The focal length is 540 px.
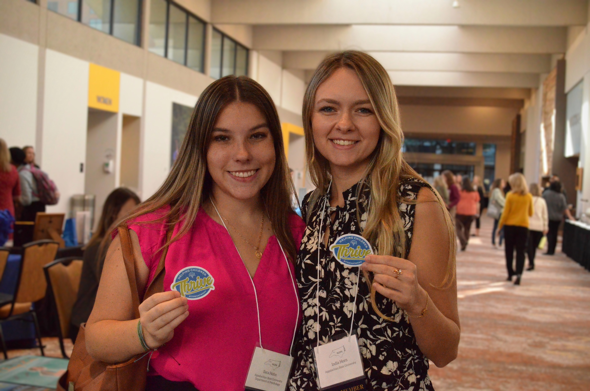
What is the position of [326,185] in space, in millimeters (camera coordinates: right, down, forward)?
(120, -39, 2047)

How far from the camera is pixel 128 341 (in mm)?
1509

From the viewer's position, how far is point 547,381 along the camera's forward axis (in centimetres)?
448

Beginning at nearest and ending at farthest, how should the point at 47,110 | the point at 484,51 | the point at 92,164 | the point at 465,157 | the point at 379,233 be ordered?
1. the point at 379,233
2. the point at 47,110
3. the point at 92,164
4. the point at 484,51
5. the point at 465,157

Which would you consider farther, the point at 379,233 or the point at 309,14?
the point at 309,14

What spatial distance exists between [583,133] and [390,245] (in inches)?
539

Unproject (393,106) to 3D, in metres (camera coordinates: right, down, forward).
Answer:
(0.32, -0.29, 1.77)

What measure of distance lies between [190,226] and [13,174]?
19.7 feet

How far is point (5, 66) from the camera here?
8.38 metres

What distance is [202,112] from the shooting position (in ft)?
5.88

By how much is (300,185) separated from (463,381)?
14.6m

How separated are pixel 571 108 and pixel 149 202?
1621cm

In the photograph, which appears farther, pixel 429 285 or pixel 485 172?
pixel 485 172

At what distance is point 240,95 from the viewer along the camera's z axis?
182cm

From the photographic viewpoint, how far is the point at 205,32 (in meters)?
15.4

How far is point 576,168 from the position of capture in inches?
645

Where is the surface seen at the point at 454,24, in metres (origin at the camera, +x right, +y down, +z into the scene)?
(3.80, -4.06, 12.95)

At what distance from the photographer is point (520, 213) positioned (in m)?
8.09

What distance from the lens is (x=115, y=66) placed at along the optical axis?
37.7 feet

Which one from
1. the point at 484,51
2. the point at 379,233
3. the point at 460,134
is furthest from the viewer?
the point at 460,134

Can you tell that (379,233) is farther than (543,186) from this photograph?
No

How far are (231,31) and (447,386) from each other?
47.8 feet

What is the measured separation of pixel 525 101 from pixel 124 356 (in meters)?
27.8
